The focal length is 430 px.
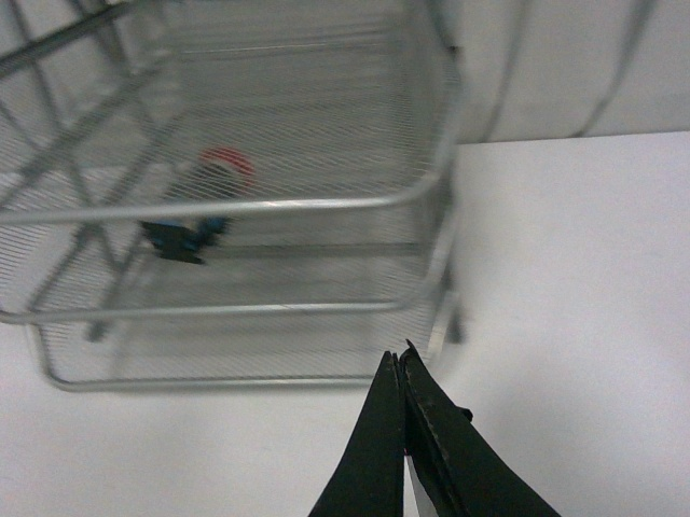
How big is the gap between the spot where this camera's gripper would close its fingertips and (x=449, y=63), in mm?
192

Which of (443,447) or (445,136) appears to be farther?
(445,136)

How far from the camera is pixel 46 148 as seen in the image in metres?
0.258

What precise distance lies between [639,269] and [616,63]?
0.771 ft

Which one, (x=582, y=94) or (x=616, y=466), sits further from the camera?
(x=582, y=94)

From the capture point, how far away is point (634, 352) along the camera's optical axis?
310 millimetres

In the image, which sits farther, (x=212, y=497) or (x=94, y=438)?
(x=94, y=438)

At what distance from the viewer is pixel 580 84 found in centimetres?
46.9

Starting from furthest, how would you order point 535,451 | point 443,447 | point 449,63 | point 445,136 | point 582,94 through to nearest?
point 582,94 > point 535,451 > point 449,63 > point 445,136 > point 443,447

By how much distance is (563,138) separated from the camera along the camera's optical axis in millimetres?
555

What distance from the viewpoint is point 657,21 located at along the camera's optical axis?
42.5cm

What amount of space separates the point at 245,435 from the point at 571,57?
480mm

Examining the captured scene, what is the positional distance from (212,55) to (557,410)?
447mm

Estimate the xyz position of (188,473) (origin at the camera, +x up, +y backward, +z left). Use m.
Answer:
(-0.132, -0.267, 0.099)

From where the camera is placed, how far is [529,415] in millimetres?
279

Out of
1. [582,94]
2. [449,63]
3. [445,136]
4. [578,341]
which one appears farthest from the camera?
[582,94]

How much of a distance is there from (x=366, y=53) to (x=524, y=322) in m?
0.309

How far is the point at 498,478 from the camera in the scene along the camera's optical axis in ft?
0.207

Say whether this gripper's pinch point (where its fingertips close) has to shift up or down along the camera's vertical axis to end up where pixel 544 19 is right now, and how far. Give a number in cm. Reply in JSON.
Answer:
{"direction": "up", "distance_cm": 26.5}

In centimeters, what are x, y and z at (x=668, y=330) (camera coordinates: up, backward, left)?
(-5.1, -32.3, -24.6)

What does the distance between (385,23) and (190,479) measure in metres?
0.432

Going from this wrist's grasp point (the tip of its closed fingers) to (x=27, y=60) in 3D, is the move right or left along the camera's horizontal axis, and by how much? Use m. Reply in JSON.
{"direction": "left", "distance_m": 0.190}

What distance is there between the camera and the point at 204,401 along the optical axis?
0.991 feet

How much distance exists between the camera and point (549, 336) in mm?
325

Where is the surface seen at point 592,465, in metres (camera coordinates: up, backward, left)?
(-0.120, -0.252, -0.147)

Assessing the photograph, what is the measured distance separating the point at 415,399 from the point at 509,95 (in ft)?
1.575

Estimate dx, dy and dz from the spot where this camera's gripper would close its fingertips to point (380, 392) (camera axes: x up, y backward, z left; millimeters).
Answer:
(-2, 17, 1)
